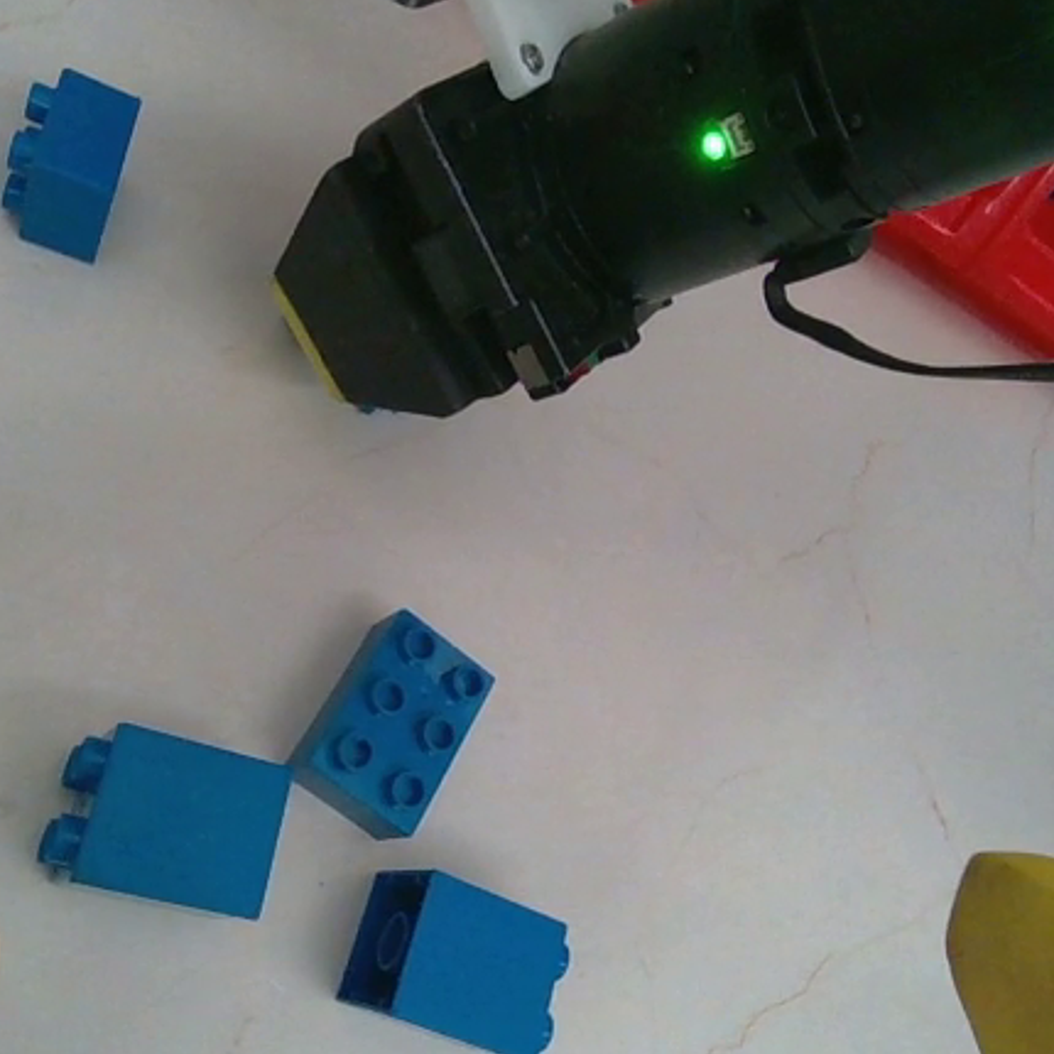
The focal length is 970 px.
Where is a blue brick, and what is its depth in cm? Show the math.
Pixel: (182, 829)
Edges: (91, 800), (274, 846)
Apparent size = √((274 - 91)² + (846 - 800)²) = 189 px
Physical size ≈ 3.8 cm
Depth = focal length × physical size / apparent size = 970 × 3.8 / 189 = 19.5 cm
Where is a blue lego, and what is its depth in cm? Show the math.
Pixel: (67, 158)
Edges: (40, 244), (91, 78)
Apparent size = √((91 - 40)² + (244 - 78)²) = 174 px
Physical size ≈ 4.2 cm
Depth = focal length × physical size / apparent size = 970 × 4.2 / 174 = 23.4 cm
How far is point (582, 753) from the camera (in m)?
0.28
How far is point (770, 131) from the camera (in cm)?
16.2
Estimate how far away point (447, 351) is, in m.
0.21
